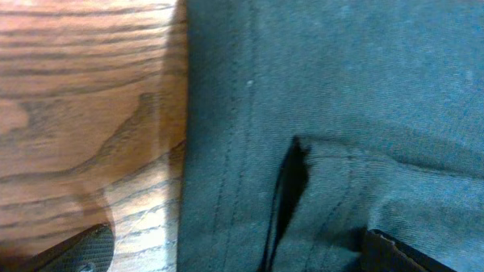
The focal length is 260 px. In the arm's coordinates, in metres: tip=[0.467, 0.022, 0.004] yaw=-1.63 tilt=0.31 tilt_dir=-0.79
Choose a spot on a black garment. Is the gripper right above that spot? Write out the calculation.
Black garment: pixel (360, 76)
Spot straight below the gripper: (232, 228)
Offset right in the image: about 0.051 m
Offset up in the image: about 0.058 m
Image right, in the arm's axes = (cos(yaw), sin(yaw)) = (cos(-1.63), sin(-1.63)) = (-0.059, -0.998)
Image up, in the arm's axes = (-sin(yaw), cos(yaw)) = (0.998, -0.059)
Move = offset right * image right + offset up * image up = 0.051 * (-0.059, -0.998) + 0.058 * (0.998, -0.059) = (0.055, -0.054) m
Target = tip + move = (0.467, 0.022) + (0.055, -0.054) = (0.522, -0.032) m
Length of the move = sqrt(0.055^2 + (-0.054)^2) = 0.077 m
Lined up (within 0.02 m)? 0.077 >= 0.02, so no
